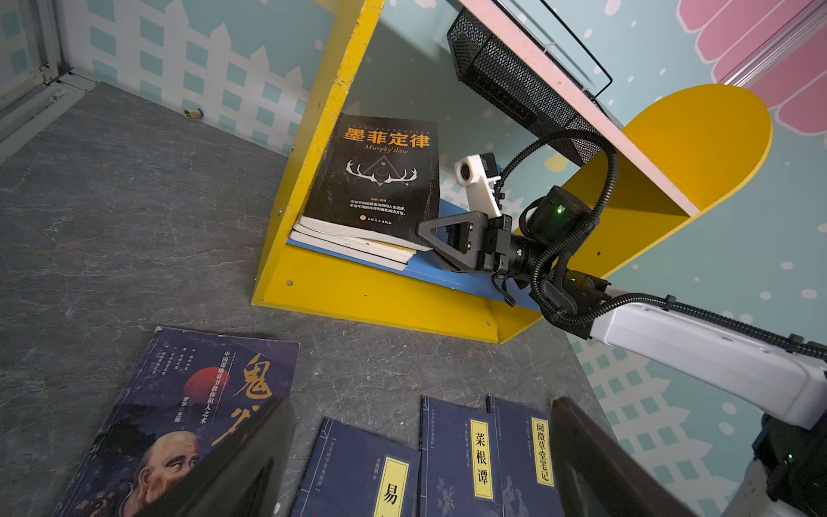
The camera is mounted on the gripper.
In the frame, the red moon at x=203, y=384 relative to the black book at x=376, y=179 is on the left.
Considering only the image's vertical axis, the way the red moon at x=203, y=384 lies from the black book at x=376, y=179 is down.
